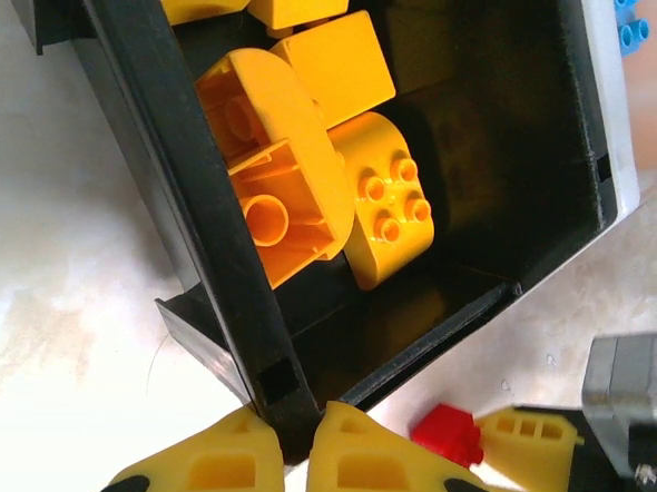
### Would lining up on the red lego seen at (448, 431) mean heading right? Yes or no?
Yes

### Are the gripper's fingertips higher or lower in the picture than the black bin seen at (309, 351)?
Lower

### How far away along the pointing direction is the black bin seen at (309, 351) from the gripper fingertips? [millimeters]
54 millimeters

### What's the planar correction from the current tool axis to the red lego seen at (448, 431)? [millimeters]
81 millimeters to the right, 107 millimeters down

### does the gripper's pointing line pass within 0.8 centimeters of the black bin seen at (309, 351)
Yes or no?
No

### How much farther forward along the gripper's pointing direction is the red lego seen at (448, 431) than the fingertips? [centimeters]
10.3 centimeters

